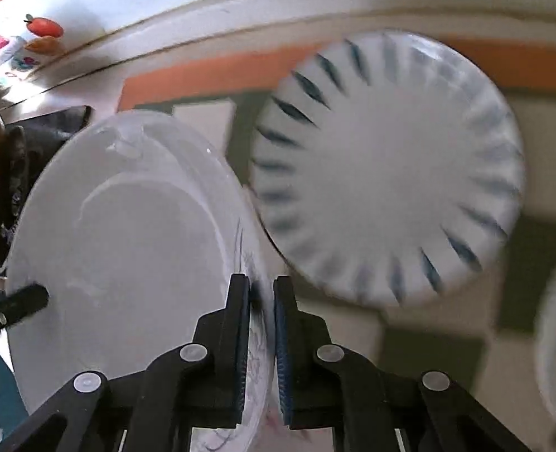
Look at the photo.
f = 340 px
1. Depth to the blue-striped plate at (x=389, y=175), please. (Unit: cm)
22.3 cm.
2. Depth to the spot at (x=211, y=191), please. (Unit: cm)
14.2 cm.
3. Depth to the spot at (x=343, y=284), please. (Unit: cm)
22.9 cm.
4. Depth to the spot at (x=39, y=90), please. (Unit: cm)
46.3 cm.
